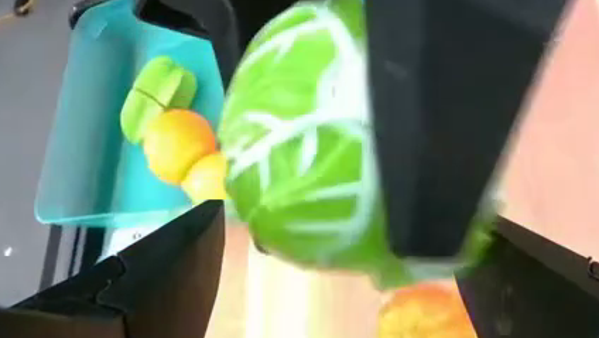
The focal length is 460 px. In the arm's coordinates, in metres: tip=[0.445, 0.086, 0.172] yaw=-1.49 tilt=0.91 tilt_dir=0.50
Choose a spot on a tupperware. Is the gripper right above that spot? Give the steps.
Tupperware: pixel (84, 116)
Spot straight below the gripper: (340, 221)
Offset right in the picture ≈ -0.270 m
Offset up in the picture ≈ 0.155 m
Picture right, in the arm's axes = (cos(yaw), sin(yaw)) = (cos(-1.49), sin(-1.49)) = (0.081, -0.997)
Picture up, in the arm's axes = (-sin(yaw), cos(yaw)) = (0.997, 0.081)
Move = offset right × picture right + offset up × picture up = -0.270 × (0.081, -0.997) + 0.155 × (0.997, 0.081) = (0.133, 0.282) m
Goal = tip + move = (0.445, 0.086) + (0.133, 0.282) = (0.578, 0.368) m
Length of the move = √(0.133² + 0.282²) = 0.312 m
Lined up (within 0.02 m)? 0.312 ≥ 0.02, so no
